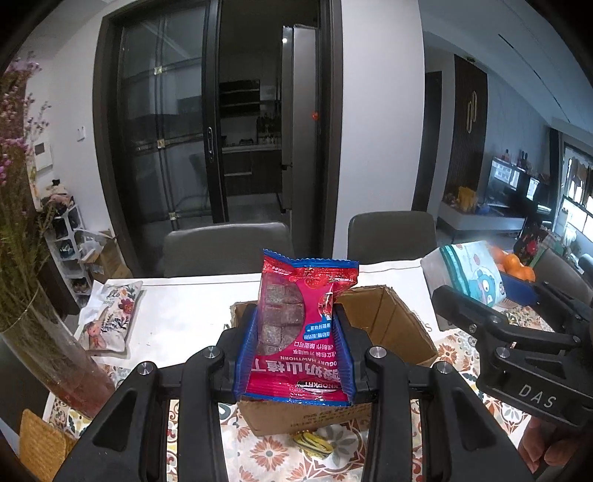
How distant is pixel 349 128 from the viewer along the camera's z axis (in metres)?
1.152

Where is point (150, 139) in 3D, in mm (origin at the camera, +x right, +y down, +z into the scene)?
(-899, -710, 1096)

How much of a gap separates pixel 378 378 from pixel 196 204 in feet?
5.048

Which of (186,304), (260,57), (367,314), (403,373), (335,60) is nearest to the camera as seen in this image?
(403,373)

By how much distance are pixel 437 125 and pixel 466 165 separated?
24.44 inches

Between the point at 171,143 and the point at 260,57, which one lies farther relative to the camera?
the point at 260,57

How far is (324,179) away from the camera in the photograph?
1364 millimetres

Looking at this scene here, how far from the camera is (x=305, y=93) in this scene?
1.214 meters

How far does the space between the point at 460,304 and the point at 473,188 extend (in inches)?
129.25

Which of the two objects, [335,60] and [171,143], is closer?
[335,60]

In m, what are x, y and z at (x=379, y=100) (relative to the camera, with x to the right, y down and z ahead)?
(0.510, -0.901, 1.067)

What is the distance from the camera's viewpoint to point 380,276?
1.903 ft

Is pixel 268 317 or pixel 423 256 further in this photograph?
pixel 423 256

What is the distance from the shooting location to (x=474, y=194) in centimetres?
193.3

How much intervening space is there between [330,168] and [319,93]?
1.720 feet

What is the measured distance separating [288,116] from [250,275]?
1175 mm

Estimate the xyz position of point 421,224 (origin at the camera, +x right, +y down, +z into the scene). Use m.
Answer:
(0.445, -0.098, 0.701)

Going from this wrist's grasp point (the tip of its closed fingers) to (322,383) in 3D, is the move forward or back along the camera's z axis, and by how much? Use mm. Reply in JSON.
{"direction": "back", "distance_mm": 39}

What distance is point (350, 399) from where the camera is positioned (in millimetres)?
64

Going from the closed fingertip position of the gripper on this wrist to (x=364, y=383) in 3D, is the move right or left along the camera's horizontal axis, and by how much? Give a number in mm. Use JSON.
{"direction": "right", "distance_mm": 24}

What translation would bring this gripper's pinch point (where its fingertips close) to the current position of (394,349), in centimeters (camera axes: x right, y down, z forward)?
(15.6, 11.5, 17.5)

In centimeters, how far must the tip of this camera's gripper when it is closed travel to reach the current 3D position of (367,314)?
25.7

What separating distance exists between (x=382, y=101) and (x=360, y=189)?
59.8 centimetres

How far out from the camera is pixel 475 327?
0.269 feet

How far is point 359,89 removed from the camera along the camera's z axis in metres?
1.026

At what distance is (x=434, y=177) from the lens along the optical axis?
2415 millimetres

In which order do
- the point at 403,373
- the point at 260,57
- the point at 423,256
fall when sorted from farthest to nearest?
the point at 260,57 → the point at 423,256 → the point at 403,373
